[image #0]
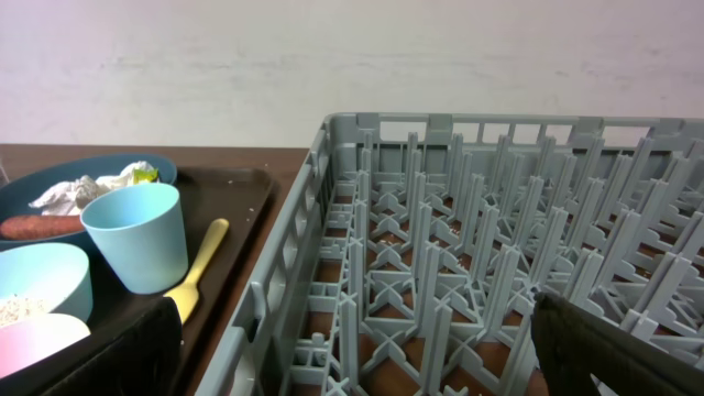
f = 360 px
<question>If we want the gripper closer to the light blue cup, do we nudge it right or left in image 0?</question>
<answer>Left.</answer>
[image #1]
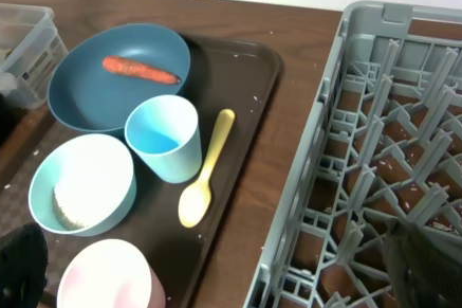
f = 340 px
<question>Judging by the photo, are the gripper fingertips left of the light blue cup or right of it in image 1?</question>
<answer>Right.</answer>
